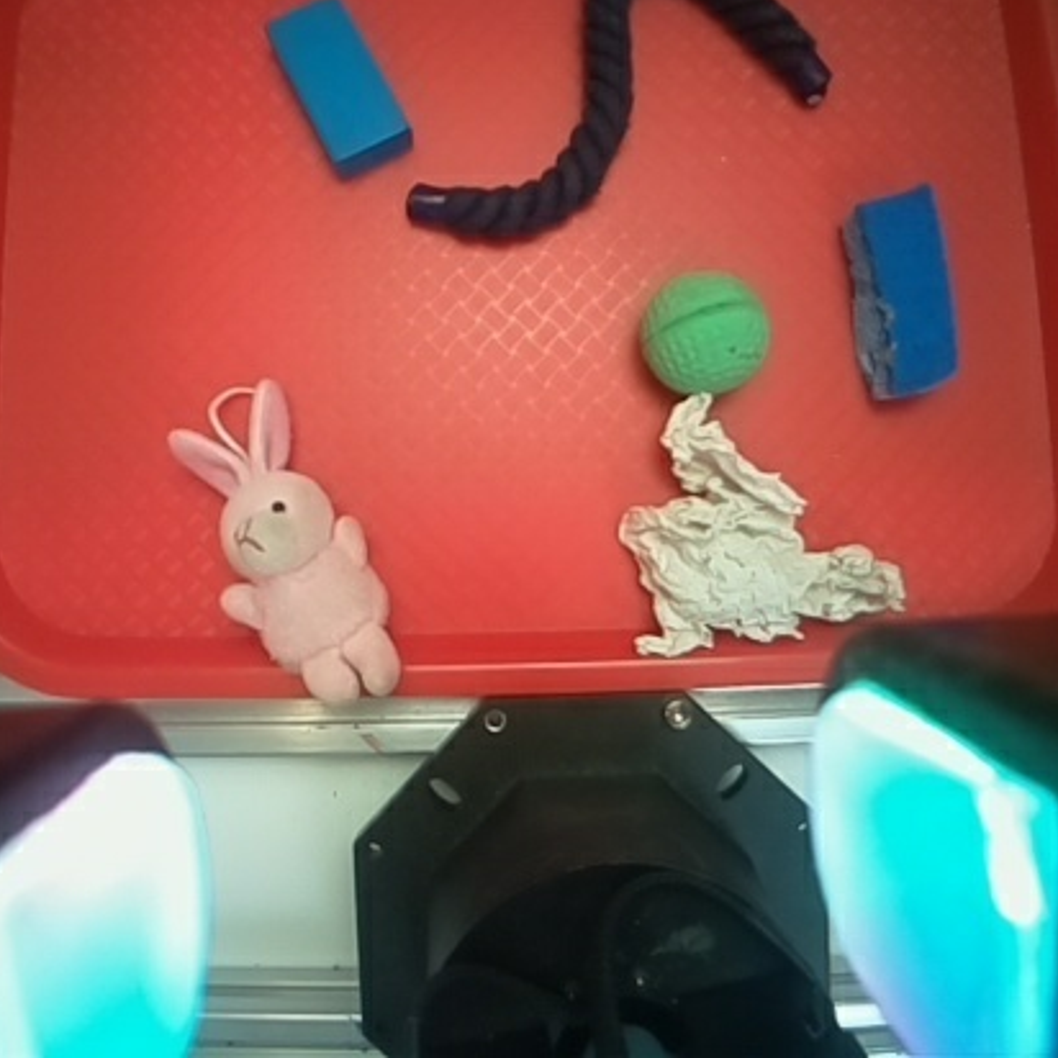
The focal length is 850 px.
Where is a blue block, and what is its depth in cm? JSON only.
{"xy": [340, 83], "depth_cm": 28.5}
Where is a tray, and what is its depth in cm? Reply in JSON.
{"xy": [121, 340], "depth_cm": 28.6}
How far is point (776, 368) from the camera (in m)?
0.29
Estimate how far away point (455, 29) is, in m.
0.30
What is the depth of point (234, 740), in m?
0.28
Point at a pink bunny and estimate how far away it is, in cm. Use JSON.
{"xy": [288, 545], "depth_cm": 25.0}
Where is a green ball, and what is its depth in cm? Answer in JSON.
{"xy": [707, 332], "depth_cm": 26.0}
